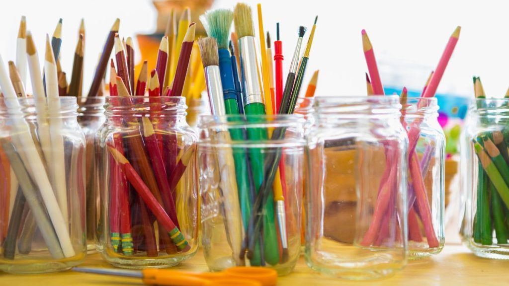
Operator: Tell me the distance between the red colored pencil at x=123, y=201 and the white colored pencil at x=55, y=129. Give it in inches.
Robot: 3.1
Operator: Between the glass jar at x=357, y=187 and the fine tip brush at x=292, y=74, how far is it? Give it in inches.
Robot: 4.0
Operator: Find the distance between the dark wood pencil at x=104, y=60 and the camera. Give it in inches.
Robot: 28.8
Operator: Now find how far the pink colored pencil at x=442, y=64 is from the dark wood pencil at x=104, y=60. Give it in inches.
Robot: 11.3
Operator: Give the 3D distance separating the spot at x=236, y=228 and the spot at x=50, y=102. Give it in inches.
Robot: 7.0
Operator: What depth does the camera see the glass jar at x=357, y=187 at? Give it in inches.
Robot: 25.4
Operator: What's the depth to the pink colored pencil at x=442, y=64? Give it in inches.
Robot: 27.5
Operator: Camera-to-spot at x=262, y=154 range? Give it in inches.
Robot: 24.7
